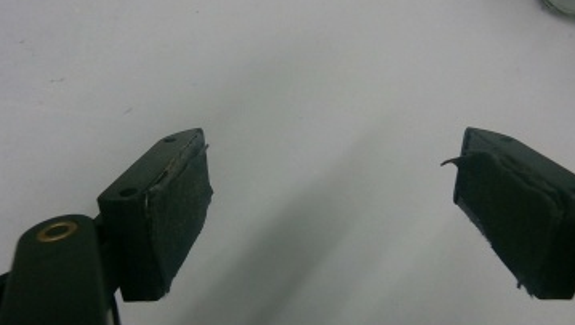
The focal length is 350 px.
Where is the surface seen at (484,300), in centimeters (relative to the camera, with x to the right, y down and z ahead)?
(8.2, 5.8, 14.1)

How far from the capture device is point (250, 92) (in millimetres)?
162

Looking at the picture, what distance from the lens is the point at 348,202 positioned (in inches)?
5.87

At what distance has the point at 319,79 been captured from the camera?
0.168 m

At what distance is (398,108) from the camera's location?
167 millimetres

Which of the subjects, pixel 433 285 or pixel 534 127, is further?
pixel 534 127

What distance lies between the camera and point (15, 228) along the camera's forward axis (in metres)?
0.133

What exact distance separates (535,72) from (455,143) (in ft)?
0.238

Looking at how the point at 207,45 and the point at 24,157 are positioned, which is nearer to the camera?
the point at 24,157

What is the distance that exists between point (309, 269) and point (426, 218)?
0.186ft

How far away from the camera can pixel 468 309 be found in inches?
5.46

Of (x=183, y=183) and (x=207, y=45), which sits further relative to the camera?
(x=207, y=45)

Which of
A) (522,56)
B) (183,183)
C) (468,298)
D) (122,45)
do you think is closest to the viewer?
(183,183)

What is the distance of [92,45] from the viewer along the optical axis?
0.162 metres

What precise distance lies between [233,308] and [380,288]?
0.190ft

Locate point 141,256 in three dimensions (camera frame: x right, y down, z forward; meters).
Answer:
(-0.029, 0.019, 0.072)

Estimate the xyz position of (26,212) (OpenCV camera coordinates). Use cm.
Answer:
(-9.7, 1.9, 13.6)

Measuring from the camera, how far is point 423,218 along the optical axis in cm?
15.0

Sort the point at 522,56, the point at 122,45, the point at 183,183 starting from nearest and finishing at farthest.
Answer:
the point at 183,183 → the point at 122,45 → the point at 522,56

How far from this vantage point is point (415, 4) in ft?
0.628

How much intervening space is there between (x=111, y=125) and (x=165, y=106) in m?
0.023

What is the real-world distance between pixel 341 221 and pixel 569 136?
133 millimetres

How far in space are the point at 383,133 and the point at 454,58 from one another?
0.065 meters
